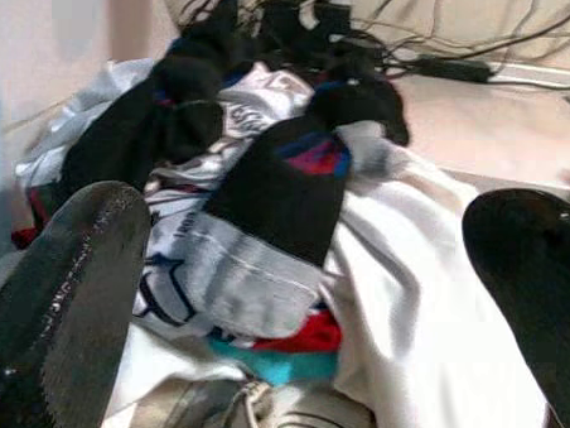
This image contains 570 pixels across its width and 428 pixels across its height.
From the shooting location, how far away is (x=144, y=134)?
0.883 ft

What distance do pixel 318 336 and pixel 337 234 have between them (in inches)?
1.99

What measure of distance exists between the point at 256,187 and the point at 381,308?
8.2 cm

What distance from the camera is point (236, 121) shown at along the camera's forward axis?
29.7 cm

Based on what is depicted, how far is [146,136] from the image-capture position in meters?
0.27

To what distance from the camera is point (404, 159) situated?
27.3cm

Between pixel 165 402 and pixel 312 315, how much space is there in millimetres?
90

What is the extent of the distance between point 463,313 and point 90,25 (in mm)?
395

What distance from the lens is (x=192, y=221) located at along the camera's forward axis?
10.27 inches

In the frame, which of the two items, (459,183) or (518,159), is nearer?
(459,183)

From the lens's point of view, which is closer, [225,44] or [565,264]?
[565,264]

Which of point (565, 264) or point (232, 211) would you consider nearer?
point (565, 264)

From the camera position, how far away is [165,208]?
0.27m

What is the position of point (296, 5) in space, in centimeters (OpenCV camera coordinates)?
(1.9, -34.9, 83.6)

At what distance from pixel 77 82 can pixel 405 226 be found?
331 mm

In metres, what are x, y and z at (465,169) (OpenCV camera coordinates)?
(0.202, -0.050, 0.577)

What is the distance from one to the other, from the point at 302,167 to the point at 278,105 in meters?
0.07

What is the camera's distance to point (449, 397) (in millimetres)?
243

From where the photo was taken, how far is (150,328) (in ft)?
0.85

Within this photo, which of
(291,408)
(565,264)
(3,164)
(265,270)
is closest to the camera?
(565,264)

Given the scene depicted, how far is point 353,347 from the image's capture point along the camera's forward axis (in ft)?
0.82

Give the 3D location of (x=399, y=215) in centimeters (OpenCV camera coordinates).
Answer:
(5.9, 0.0, 27.0)

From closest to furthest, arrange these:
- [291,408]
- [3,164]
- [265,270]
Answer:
[265,270], [291,408], [3,164]
